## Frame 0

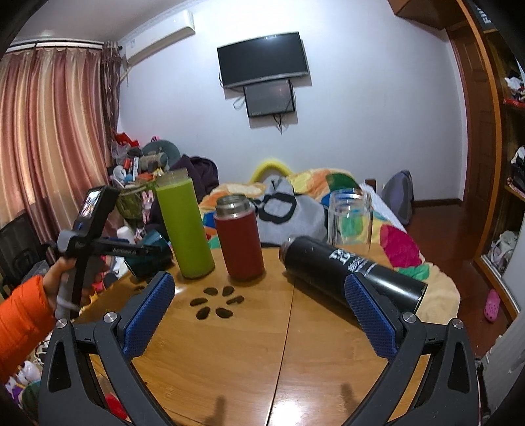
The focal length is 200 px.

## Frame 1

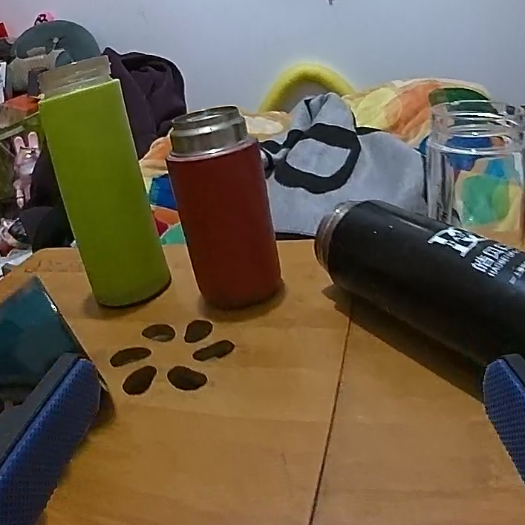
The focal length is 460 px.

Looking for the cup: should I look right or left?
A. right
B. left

B.

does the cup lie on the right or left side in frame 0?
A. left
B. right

B.

